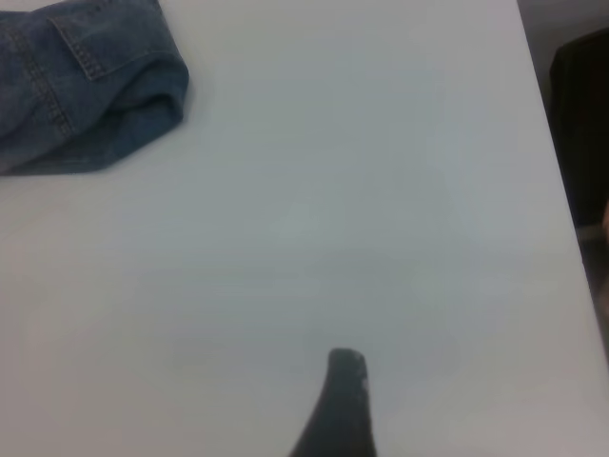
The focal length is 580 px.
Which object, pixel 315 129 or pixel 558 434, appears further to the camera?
pixel 315 129

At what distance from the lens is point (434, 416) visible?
1.375 ft

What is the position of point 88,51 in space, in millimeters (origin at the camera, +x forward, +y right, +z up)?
(563, -203, 175)

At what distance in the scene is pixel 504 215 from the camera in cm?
50.5

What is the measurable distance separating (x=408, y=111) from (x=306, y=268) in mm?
200

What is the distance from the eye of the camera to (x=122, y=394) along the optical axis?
439 millimetres

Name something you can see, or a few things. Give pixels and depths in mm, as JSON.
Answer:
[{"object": "pants", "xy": [87, 80], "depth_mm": 549}]

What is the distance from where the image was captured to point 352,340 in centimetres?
45.2

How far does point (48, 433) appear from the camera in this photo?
427mm

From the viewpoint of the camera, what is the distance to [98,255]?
1.650 feet

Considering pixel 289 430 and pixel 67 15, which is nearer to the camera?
pixel 289 430

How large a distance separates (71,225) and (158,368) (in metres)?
0.163

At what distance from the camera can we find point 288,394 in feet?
1.419

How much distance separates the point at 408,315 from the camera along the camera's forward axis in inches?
18.12

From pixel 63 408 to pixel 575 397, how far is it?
375 millimetres

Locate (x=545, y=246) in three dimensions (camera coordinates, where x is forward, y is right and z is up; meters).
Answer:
(0.487, 0.205, -0.010)

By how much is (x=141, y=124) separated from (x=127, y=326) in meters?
0.202
